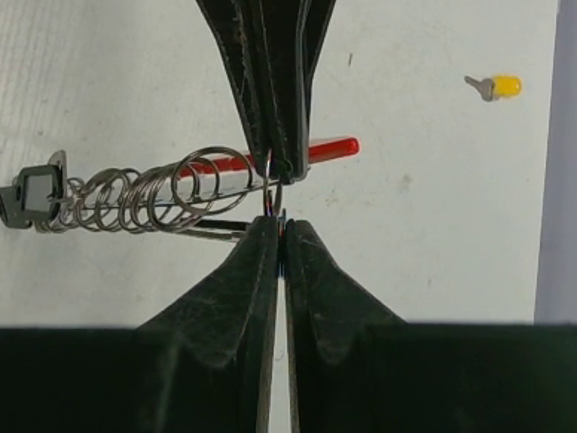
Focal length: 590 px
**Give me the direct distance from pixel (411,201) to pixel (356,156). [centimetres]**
8.5 centimetres

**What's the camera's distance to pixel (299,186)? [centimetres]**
47.6 centimetres

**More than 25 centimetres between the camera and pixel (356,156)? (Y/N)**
Y

